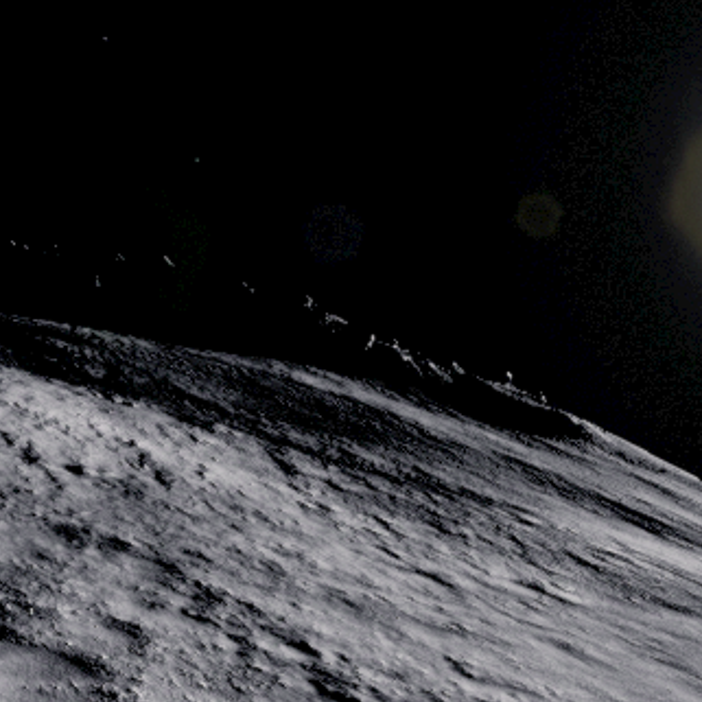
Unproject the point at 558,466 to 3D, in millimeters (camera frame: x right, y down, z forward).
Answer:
(15138, 8053, 50512)

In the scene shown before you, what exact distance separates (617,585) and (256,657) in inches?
573

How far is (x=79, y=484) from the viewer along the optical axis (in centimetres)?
1617

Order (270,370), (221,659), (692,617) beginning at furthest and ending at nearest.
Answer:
(270,370), (692,617), (221,659)

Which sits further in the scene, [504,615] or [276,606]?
[504,615]

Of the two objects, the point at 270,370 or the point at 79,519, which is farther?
the point at 270,370

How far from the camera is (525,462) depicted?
4691 cm

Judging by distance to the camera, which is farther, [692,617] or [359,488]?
[359,488]

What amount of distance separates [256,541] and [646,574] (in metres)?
14.2

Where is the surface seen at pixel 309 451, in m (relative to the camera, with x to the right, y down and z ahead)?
(-1.42, 3.93, 30.81)

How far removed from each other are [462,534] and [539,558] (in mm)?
2306

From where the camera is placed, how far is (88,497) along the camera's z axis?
15.1 meters

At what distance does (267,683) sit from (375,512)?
47.4ft

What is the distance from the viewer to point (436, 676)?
9144mm

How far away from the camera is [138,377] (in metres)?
38.1

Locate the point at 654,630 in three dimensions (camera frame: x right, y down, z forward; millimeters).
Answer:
(6564, 5837, 15357)

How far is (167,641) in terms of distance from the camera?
8329 millimetres

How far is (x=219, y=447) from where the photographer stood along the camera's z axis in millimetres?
26097

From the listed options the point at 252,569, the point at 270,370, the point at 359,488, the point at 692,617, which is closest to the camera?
the point at 252,569

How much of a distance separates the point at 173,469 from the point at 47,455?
3.39 m

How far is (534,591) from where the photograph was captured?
16562 mm

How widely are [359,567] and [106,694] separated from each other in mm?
8275

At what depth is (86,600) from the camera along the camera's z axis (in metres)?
9.08
